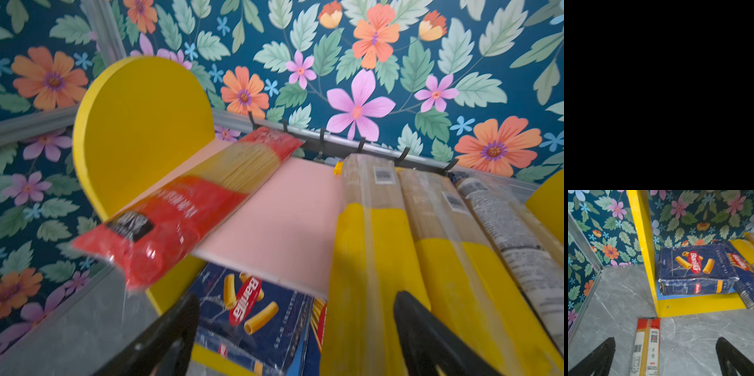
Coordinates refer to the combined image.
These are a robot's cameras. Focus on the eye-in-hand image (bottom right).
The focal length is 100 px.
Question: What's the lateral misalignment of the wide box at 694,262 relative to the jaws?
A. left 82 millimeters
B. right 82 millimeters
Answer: B.

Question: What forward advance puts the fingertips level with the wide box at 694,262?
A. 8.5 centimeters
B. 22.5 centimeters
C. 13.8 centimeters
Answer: B.

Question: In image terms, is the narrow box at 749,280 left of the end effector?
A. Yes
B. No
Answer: B.

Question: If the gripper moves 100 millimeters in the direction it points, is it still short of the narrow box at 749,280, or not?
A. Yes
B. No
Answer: A.

